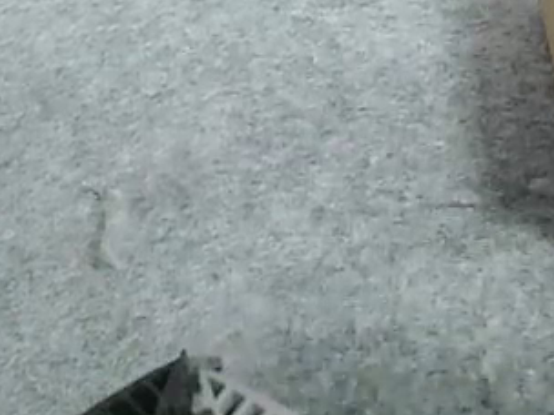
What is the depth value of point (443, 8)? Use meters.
Approximately 0.370 meters.
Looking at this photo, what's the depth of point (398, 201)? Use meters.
0.283 meters or so.
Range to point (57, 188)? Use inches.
About 12.5 inches.
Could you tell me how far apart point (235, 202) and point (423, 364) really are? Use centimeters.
It comes to 9.6 centimeters.
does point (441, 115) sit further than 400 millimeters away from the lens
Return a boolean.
False
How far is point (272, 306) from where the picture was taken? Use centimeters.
Its depth is about 25.6 centimeters.
